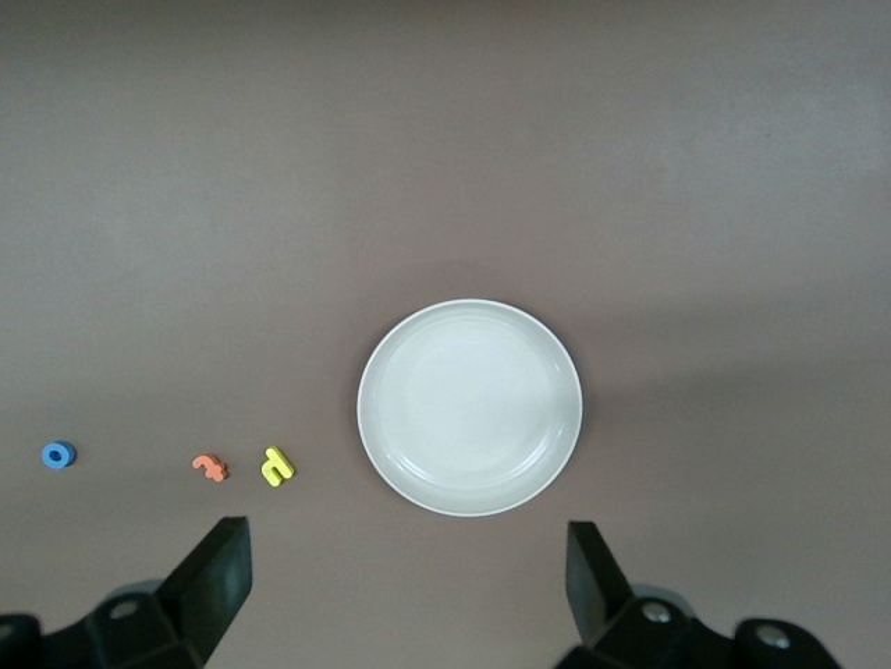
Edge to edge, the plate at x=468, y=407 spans 0.197 metres.
